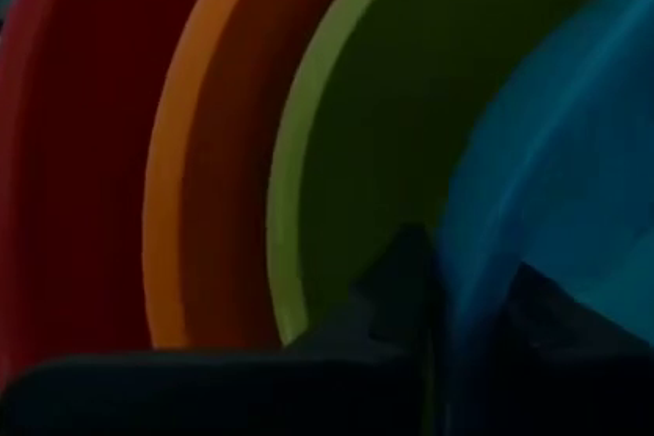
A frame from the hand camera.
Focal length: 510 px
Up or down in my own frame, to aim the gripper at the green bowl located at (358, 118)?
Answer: up
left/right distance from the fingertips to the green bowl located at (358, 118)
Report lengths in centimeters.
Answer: left 2.0
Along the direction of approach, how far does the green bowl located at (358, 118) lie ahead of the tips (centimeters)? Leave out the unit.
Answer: 1.1
